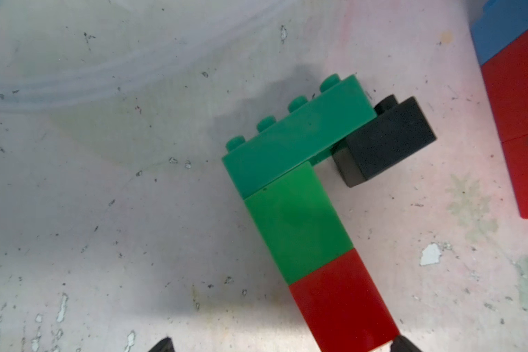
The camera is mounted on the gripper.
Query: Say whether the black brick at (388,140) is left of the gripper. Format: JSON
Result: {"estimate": false}
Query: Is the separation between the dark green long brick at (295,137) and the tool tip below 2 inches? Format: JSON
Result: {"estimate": false}
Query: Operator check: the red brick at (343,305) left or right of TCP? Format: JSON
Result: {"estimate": "right"}
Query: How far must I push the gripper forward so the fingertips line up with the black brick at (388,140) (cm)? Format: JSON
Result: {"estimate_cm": 3.3}
